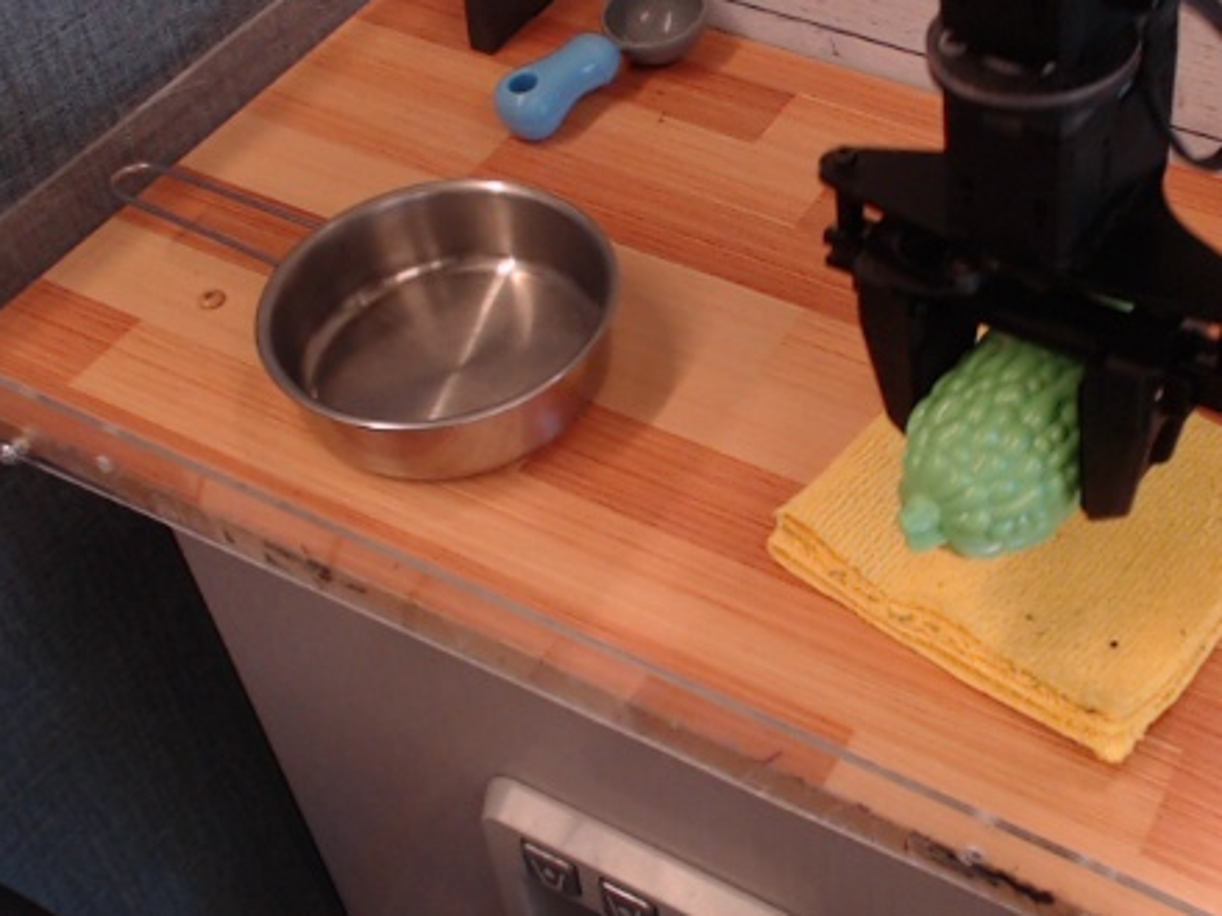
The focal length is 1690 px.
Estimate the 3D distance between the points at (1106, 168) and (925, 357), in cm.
7.1
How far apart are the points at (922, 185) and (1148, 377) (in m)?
0.065
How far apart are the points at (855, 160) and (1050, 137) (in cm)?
6.4
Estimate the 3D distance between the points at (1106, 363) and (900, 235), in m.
0.055
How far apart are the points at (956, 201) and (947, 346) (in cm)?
5.8
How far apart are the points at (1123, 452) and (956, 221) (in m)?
0.059
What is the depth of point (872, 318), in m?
0.375
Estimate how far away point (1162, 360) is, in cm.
33.5
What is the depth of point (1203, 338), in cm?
34.4
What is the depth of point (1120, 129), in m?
0.333
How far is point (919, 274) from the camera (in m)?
0.367
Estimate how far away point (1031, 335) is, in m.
0.361
